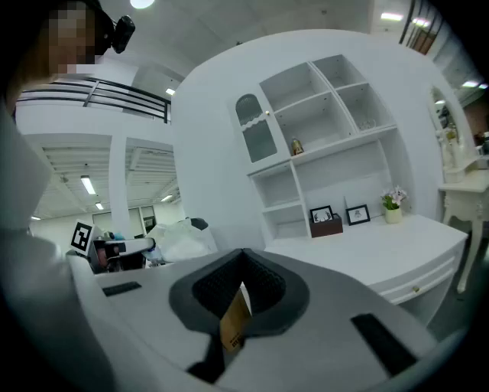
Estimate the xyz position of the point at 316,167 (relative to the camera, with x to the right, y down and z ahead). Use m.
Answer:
(0.524, -0.195, 0.753)

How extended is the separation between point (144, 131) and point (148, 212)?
5.797m

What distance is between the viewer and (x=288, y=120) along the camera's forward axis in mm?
735

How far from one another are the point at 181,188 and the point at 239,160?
113.1 centimetres

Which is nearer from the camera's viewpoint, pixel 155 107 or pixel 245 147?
pixel 245 147

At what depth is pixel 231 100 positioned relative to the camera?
0.777 m

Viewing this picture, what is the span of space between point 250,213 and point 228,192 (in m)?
0.312

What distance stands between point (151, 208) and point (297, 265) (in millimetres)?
7598

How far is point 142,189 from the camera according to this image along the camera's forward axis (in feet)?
11.859

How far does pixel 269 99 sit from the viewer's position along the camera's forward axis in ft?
2.671

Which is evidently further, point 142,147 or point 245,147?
point 142,147

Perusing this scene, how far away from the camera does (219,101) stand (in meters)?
1.156

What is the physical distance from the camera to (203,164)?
1.345 m

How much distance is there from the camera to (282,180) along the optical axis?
87.9cm

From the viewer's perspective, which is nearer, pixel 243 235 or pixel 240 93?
pixel 240 93

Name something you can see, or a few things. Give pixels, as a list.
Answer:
- small tan slip (235, 319)

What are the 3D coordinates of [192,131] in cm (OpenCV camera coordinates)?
(-74.8, -87.9, 144.5)

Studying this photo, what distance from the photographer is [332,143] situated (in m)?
0.497
